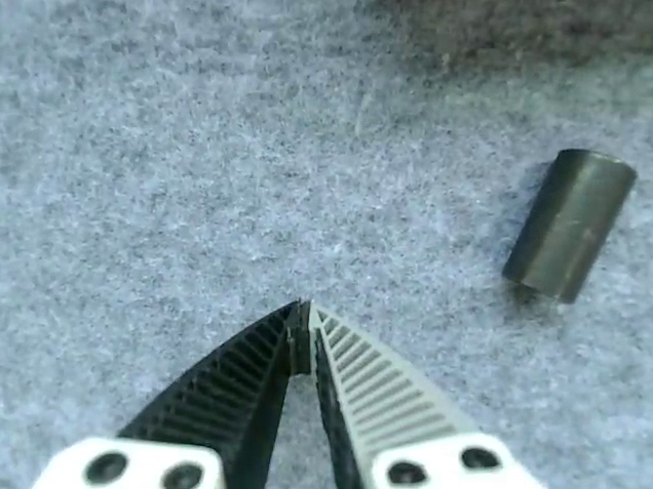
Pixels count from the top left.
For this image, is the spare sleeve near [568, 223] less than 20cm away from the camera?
Yes
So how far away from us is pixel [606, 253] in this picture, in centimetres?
About 11.5cm
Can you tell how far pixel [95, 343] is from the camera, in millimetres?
About 122mm
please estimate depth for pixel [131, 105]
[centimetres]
About 11.4cm
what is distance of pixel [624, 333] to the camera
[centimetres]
About 11.7cm
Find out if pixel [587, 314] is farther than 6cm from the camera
Yes
